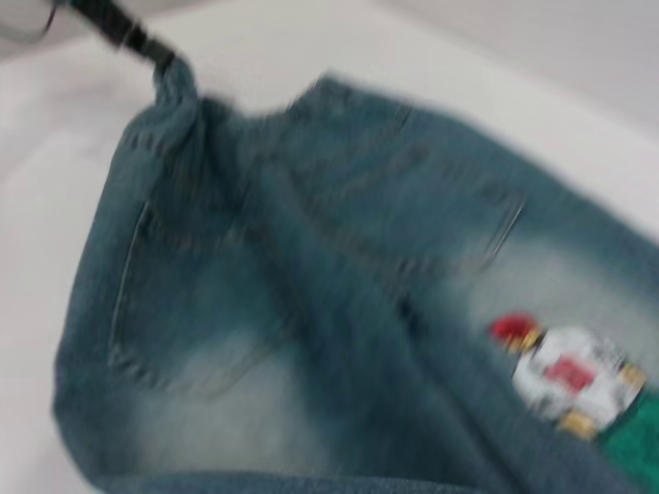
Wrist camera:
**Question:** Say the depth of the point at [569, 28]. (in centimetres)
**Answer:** Approximately 51.9 cm.

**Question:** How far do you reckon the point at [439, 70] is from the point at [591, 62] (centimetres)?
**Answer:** Approximately 17.6 cm.

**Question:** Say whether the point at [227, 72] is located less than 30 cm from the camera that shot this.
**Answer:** No.

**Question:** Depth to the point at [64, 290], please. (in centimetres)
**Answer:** Approximately 44.3 cm.

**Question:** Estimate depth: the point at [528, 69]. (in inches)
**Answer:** Approximately 22.8 in.

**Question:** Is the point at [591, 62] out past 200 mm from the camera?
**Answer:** Yes.

